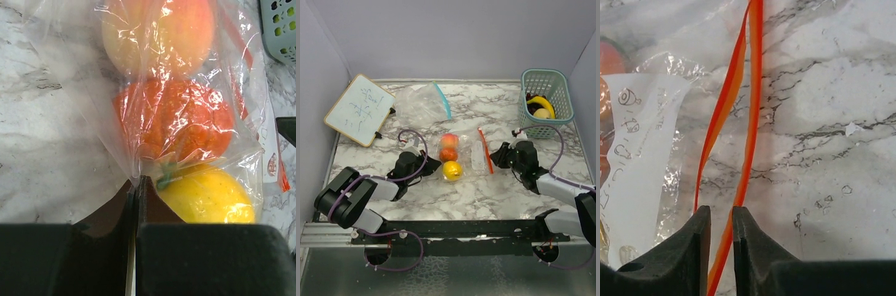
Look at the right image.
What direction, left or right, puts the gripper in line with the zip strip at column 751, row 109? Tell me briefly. My answer: right.
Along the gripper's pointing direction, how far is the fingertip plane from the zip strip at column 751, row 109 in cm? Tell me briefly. Roughly 8.6 cm.
